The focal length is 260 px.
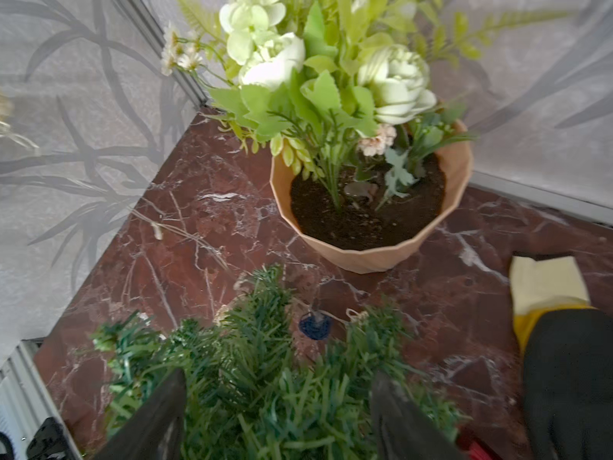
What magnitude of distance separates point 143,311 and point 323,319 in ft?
1.216

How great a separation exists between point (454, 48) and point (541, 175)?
0.992 feet

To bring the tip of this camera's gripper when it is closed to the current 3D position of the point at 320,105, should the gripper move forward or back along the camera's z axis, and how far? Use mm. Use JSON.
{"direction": "forward", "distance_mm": 104}

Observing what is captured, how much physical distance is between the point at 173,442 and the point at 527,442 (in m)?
0.409

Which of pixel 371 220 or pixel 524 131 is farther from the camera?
pixel 524 131

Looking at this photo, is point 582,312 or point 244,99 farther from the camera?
point 582,312

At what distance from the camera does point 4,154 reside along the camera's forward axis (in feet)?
1.369

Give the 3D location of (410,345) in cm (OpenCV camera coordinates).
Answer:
(14.1, 14.9, 37.7)

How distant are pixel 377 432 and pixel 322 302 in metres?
0.335

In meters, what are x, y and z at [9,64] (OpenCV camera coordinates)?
(-0.512, -0.267, 0.387)

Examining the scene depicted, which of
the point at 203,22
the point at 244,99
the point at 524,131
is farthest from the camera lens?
the point at 524,131

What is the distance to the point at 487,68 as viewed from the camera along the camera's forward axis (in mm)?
328

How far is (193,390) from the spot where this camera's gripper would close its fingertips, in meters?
0.101

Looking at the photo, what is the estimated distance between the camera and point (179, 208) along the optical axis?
0.565 meters

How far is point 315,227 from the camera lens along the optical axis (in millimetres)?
331

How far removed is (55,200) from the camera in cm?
50.9

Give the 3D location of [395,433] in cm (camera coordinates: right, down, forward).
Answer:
(2.5, 5.6, 7.9)

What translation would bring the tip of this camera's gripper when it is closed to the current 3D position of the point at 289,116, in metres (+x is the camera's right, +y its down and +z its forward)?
(-0.004, -0.138, 0.119)

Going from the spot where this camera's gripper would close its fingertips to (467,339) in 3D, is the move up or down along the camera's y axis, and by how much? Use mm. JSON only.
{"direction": "down", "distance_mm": 83}

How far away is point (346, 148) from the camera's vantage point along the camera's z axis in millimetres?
263

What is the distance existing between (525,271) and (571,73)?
0.687ft

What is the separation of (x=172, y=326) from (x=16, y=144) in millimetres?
439

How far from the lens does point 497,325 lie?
36.5 centimetres

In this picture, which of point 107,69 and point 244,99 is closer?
point 244,99

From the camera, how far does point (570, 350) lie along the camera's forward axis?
319 millimetres

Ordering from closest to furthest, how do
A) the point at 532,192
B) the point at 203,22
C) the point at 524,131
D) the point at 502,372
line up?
the point at 203,22 < the point at 502,372 < the point at 524,131 < the point at 532,192

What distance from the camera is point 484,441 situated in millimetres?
327
